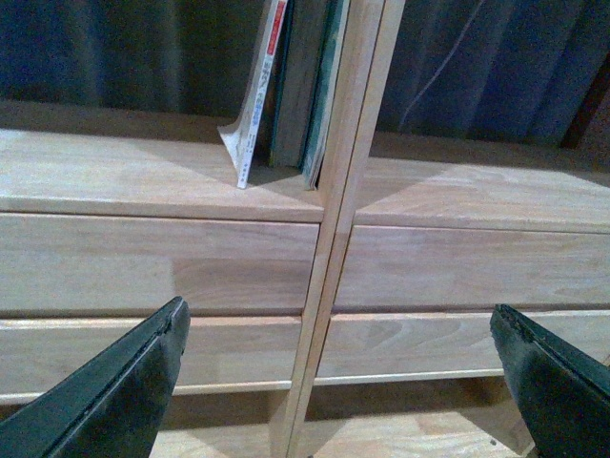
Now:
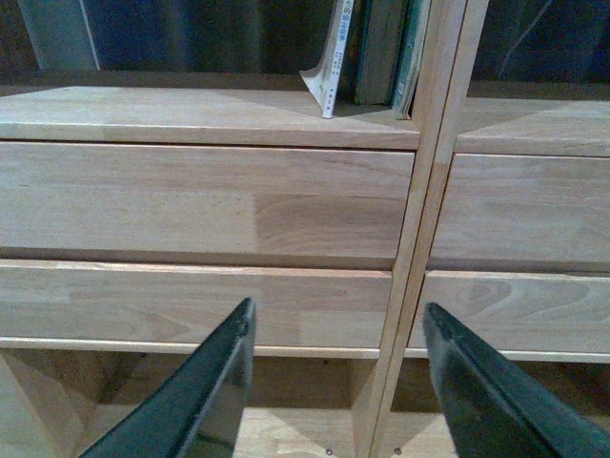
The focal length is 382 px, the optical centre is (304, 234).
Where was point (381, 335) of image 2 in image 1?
[292, 369]
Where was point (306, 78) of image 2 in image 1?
[224, 135]
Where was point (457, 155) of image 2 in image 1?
[355, 226]
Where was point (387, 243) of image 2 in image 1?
[296, 296]
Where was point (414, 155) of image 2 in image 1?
[318, 226]
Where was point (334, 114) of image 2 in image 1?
[248, 183]
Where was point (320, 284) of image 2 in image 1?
[236, 332]
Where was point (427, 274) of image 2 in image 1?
[332, 318]
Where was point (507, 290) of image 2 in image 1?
[398, 328]
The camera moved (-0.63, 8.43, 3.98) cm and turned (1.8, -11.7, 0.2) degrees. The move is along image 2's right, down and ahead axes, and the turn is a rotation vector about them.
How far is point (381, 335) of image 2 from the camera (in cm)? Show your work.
Match in image 1: (292, 369)
Lens distortion: small
Corrected for the turn = (292, 369) rotated by (-1.8, 11.7, -0.2) degrees = (372, 385)
Parallax in y = 385 - 335 = 50 px
Pixels from centre = 385 - 234 = 151 px
Depth = (focal length · move down - pixels from centre · move ahead) / parallax = (382 · 8.43 - 151 · 3.98) / 50 = (3220.26 - 600.98) / 50 = 2619.28 / 50 = 52.4 cm
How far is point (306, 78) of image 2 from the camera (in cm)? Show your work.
Match in image 1: (224, 135)
Lens distortion: small
Corrected for the turn = (224, 135) rotated by (-1.8, 11.7, -0.2) degrees = (303, 150)
Parallax in y = 150 - 78 = 72 px
Pixels from centre = 150 - 234 = -84 px
Depth = (focal length · move down - pixels from centre · move ahead) / parallax = (382 · 8.43 - (-84) · 3.98) / 72 = (3220.26 - (-334.32)) / 72 = 3554.58 / 72 = 49.4 cm
